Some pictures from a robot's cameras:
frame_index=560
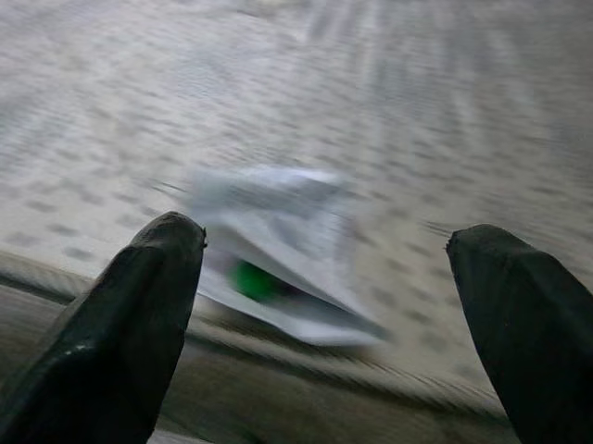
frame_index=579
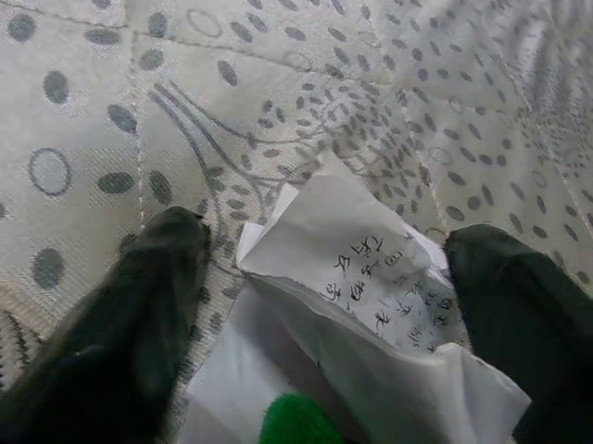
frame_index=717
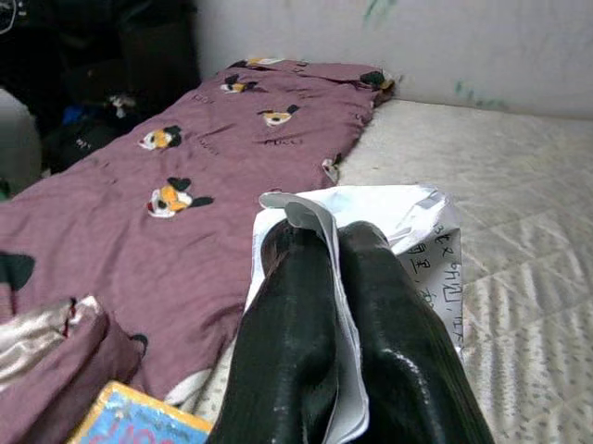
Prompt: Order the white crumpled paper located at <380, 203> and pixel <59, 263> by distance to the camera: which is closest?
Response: The white crumpled paper located at <380, 203>

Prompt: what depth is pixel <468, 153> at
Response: Around 0.951 m

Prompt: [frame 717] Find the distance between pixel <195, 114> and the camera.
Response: Around 1.123 m

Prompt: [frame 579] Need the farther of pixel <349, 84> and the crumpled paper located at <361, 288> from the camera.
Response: Pixel <349, 84>

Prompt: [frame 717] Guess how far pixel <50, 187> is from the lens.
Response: Around 0.837 m

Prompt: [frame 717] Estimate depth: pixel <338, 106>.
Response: Around 1.113 m

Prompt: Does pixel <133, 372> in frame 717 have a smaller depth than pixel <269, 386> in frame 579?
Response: No

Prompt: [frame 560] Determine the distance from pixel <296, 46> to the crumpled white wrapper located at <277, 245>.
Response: Around 0.244 m

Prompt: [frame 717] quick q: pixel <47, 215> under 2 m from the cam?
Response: Yes

